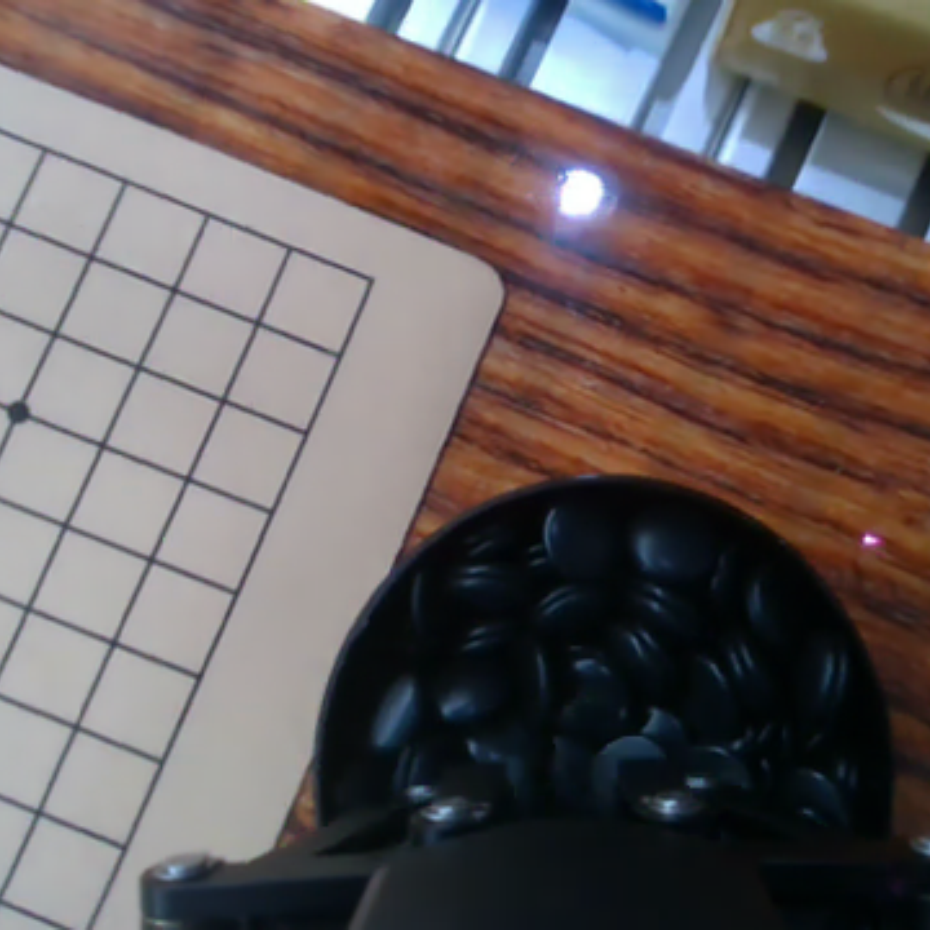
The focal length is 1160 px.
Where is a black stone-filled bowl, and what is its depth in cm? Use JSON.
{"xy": [608, 629], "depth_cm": 26.8}
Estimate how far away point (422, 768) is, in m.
0.261
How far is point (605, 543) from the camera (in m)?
0.268
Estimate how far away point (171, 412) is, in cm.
30.9
